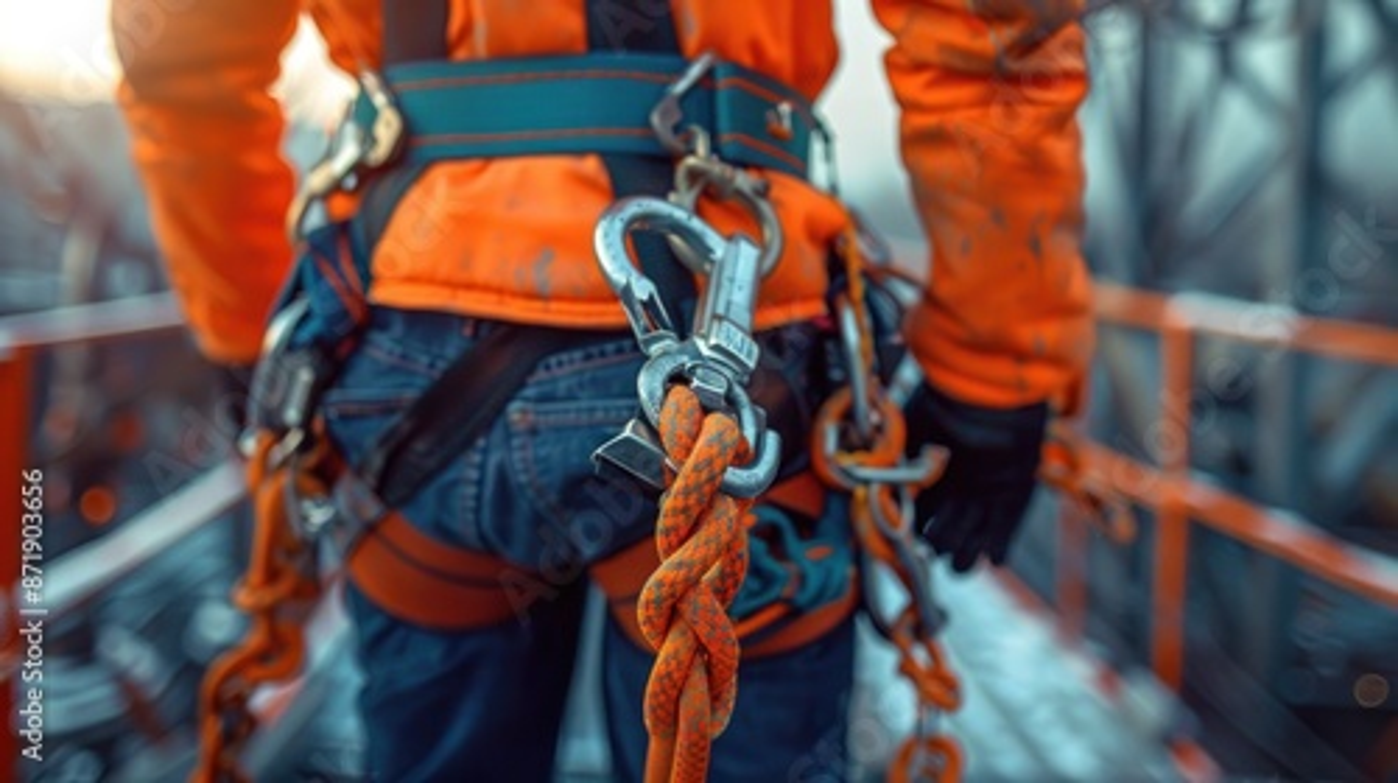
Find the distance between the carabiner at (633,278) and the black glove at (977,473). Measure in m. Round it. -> 0.5 meters
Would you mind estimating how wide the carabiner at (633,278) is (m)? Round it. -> 0.1 meters
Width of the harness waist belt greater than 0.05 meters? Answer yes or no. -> Yes
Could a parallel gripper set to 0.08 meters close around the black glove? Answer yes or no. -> No
